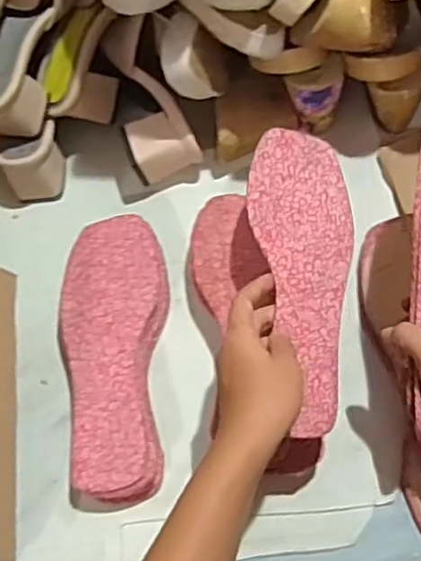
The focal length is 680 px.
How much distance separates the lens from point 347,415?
583 mm

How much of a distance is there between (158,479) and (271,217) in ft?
0.759

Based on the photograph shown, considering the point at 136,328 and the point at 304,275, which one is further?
the point at 136,328

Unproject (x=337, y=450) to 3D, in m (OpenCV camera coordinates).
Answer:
(0.107, 0.143, 0.560)

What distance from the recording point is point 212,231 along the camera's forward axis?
61.9 cm

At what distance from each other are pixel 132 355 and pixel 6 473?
0.434ft

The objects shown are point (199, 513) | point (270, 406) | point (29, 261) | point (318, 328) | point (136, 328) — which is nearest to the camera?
point (199, 513)

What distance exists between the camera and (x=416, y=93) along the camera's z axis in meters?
0.618

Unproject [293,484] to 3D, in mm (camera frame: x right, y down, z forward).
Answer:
(70, 169, 557)

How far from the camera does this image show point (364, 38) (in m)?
0.571

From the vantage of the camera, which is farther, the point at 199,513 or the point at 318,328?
the point at 318,328

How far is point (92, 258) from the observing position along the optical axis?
2.068 ft

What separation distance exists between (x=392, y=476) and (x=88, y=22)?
1.620ft

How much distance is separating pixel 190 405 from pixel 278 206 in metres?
0.197

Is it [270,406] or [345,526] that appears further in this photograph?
[345,526]

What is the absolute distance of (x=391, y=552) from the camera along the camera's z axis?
521 millimetres

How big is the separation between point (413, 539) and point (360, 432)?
9.6 centimetres

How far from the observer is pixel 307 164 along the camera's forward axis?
0.546 m

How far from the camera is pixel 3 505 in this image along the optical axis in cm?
51.4

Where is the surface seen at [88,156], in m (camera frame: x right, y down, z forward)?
(-0.121, -0.126, 0.718)

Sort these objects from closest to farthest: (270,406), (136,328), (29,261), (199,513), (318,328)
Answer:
(199,513), (270,406), (318,328), (136,328), (29,261)

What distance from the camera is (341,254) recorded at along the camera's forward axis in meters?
0.531

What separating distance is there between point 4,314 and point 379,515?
0.340 m
